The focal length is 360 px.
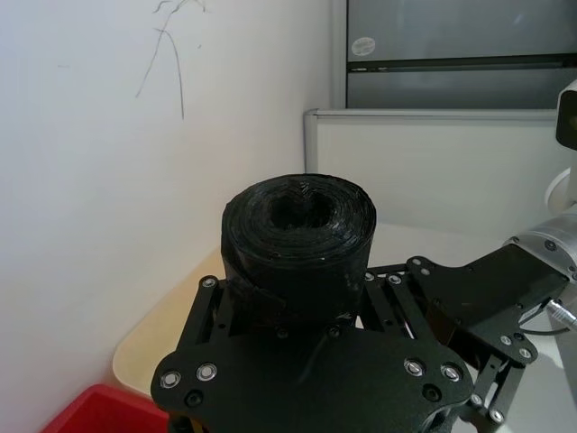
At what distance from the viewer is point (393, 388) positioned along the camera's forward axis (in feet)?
0.367

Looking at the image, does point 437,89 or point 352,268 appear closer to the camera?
point 352,268

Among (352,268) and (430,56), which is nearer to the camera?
(352,268)

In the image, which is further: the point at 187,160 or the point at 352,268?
the point at 187,160

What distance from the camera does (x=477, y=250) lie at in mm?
904

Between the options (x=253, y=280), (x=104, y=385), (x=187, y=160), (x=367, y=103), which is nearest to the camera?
(x=253, y=280)

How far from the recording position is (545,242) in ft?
0.802

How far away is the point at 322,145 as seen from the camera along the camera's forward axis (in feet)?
3.331

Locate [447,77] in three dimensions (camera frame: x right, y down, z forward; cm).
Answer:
(52.3, -45.8, 115.2)

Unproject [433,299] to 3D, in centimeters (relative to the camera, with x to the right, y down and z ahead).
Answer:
(8.8, 5.0, 21.4)

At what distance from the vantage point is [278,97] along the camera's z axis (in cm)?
81.2

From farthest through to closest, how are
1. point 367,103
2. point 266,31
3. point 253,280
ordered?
1. point 367,103
2. point 266,31
3. point 253,280

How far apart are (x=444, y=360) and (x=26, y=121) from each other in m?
0.367

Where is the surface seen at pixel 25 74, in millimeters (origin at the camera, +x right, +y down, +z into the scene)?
(-226, -123, 303)

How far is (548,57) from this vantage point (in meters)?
1.044

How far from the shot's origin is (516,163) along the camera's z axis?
0.868m

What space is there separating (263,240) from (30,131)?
1.000ft

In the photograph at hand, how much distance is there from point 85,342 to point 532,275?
437 millimetres

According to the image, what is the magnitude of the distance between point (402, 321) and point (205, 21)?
52.7 cm

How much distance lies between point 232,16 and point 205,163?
9.80 inches

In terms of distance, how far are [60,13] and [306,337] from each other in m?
0.369

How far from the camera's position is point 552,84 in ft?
3.512

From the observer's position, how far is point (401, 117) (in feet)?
2.999
